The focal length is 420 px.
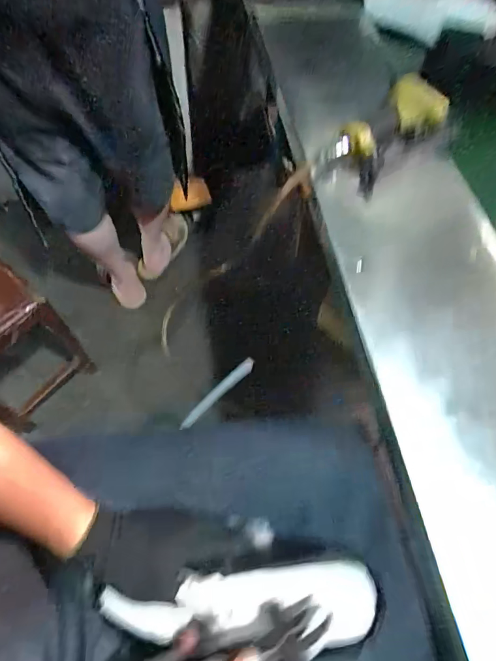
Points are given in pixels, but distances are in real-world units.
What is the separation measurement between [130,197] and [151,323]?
376 millimetres

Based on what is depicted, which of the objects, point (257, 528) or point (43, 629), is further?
point (257, 528)

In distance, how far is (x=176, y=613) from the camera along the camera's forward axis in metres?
0.376

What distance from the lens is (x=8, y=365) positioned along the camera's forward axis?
41.02 inches

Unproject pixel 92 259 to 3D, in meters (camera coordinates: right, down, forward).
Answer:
(-0.445, -0.204, 1.194)

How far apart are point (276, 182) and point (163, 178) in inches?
17.18

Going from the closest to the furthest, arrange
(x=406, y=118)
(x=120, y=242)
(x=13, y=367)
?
(x=406, y=118), (x=13, y=367), (x=120, y=242)

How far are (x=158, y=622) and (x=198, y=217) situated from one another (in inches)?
47.28

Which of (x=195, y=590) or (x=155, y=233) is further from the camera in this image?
(x=155, y=233)

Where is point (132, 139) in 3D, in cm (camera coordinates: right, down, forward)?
(-26.2, -43.3, 94.3)

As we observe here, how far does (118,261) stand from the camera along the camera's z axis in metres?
1.264

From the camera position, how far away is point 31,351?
1.044 meters

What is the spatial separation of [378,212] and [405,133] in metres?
0.126

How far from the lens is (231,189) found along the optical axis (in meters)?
1.347

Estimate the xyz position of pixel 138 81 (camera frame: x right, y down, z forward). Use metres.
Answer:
(-0.214, -0.485, 0.811)

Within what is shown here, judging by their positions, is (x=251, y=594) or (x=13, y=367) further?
(x=13, y=367)

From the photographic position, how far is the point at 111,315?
1.271 m

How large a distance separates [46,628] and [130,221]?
1.026m

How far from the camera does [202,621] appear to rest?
35.6 centimetres

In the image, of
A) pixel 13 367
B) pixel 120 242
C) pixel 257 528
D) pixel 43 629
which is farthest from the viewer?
pixel 120 242

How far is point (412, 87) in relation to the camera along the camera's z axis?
26.76 inches

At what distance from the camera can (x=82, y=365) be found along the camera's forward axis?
3.647 ft

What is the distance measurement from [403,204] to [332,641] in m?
0.560
